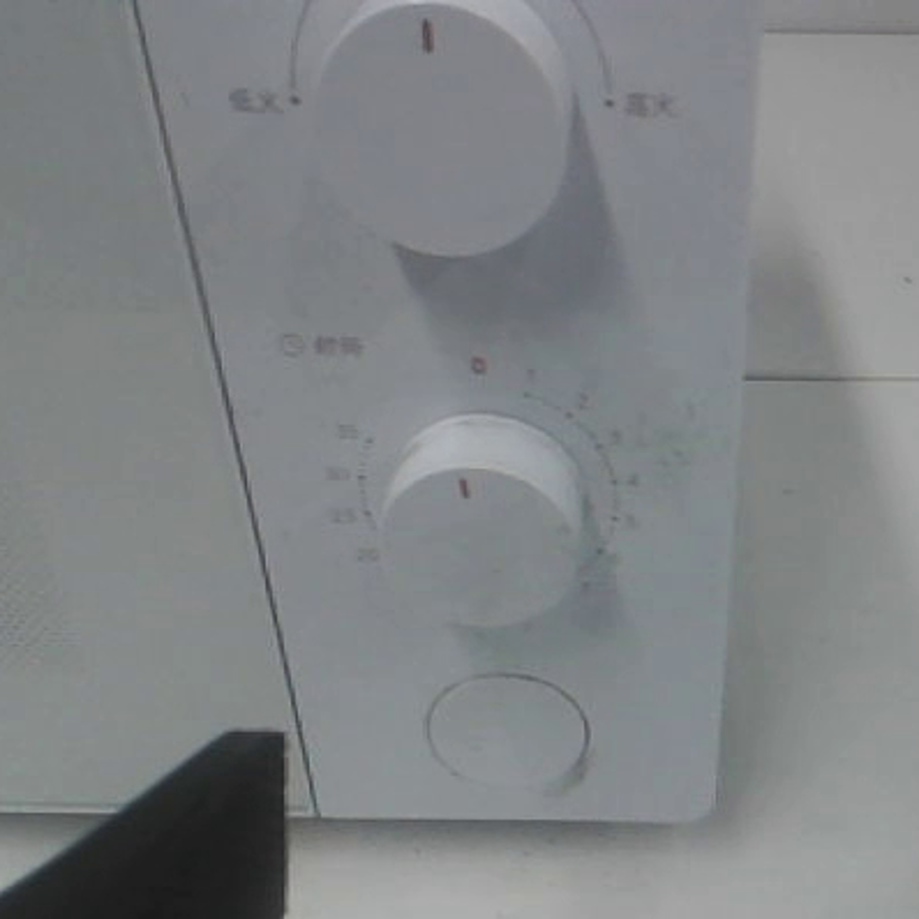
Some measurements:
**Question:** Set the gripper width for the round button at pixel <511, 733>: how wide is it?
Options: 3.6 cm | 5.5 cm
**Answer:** 3.6 cm

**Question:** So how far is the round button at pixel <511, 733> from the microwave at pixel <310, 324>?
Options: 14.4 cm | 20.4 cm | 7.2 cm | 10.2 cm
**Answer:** 10.2 cm

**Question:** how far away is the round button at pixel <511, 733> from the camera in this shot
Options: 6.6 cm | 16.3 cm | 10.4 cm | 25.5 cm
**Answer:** 25.5 cm

